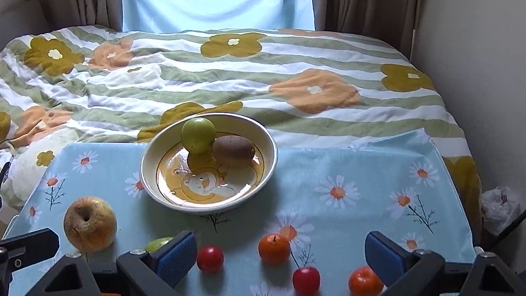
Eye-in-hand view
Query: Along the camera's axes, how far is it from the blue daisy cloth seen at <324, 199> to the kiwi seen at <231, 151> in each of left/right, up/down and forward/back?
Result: 5.2 inches to the left, 2.7 inches up and 0.5 inches forward.
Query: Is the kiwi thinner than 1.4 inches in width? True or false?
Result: False.
